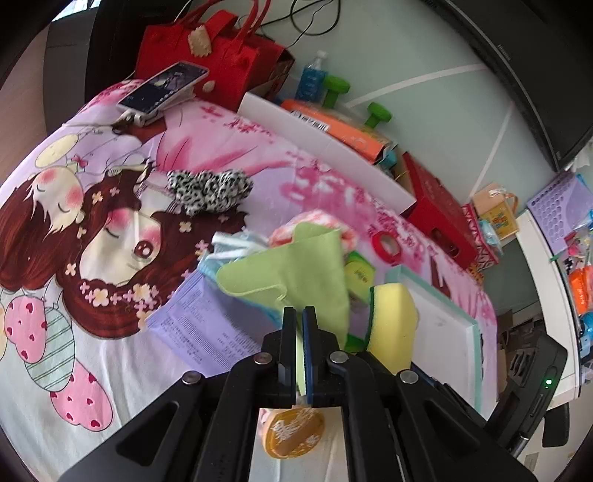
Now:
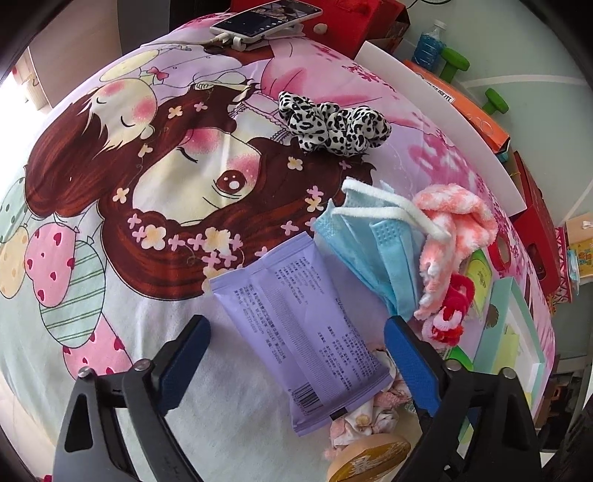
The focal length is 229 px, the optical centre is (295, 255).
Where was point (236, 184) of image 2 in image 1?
[147, 250]
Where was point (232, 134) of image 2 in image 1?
[139, 211]
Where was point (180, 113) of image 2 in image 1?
[101, 198]
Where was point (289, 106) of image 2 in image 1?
[173, 186]
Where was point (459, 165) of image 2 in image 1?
[333, 187]
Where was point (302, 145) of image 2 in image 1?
[187, 212]
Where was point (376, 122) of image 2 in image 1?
[237, 183]
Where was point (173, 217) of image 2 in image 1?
[110, 281]
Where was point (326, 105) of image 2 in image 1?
[204, 173]
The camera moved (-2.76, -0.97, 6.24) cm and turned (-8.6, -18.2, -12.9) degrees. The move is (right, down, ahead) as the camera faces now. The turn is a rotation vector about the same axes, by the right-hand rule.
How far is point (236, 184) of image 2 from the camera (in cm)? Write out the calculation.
Match in image 1: (147, 250)
Lens distortion: too large to triangulate
Estimated depth ≈ 13.9 cm
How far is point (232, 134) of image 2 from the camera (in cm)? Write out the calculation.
Match in image 1: (139, 211)
Lens distortion: too large to triangulate
Estimated depth ≈ 14.7 cm
